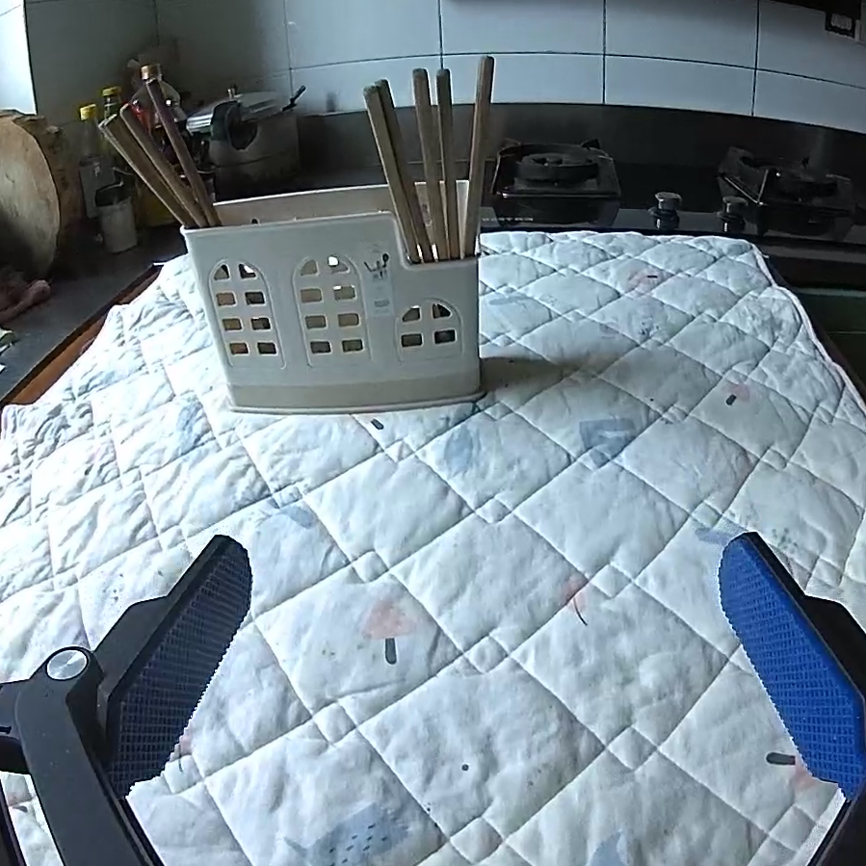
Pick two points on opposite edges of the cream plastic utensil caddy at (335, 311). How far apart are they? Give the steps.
Actual span ≈ 16.0 cm
Edges: (325, 191), (345, 411)
Span in the image = √((345 - 325)² + (411 - 191)²) = 221 px
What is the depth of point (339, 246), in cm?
35.6
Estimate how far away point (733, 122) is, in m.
1.10
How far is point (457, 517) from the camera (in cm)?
33.3
